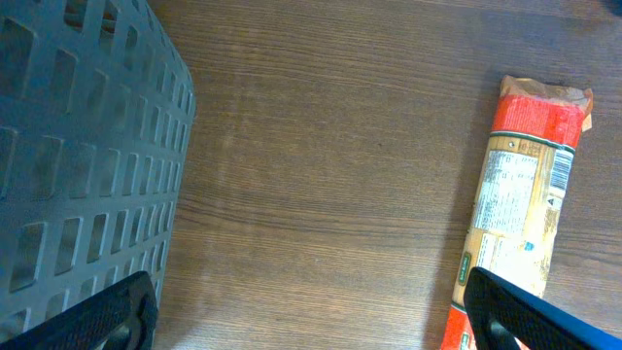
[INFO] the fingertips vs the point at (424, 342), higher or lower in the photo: higher
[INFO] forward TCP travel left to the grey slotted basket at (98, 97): 0.108 meters
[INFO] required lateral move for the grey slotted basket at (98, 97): left
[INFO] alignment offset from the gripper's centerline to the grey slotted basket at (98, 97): 0.121 meters left, then 0.034 meters up
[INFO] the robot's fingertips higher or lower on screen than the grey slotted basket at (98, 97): lower
